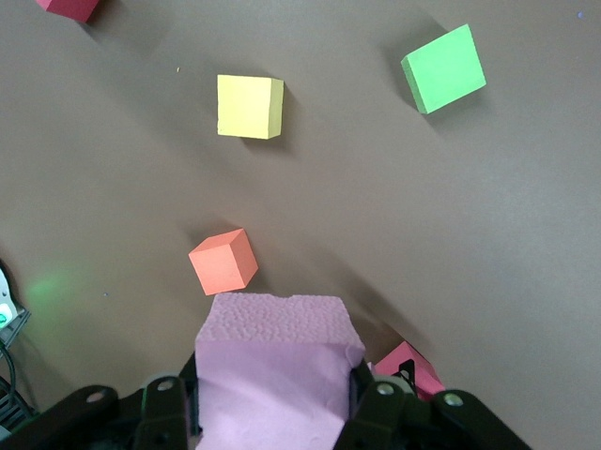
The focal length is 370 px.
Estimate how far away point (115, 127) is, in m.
0.492
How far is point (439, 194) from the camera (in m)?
0.444
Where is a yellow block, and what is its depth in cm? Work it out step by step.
Pixel: (249, 110)
Edge pixels: (247, 137), (251, 77)
Size in pixels = sqrt((251 - 247)^2 + (137 - 77)^2) = 60 px
Physical size ≈ 6.2 cm
Depth = focal length * physical size / size in pixels = 370 * 6.2 / 60 = 38.2 cm
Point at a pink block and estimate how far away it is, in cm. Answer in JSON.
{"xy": [428, 384], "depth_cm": 46.8}
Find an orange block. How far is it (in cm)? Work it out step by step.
Pixel: (223, 262)
Edge pixels: (196, 273), (252, 253)
Size in pixels = sqrt((252 - 196)^2 + (273 - 253)^2) = 59 px
Physical size ≈ 7.9 cm
Depth = focal length * physical size / size in pixels = 370 * 7.9 / 59 = 49.5 cm
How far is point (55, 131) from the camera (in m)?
0.510
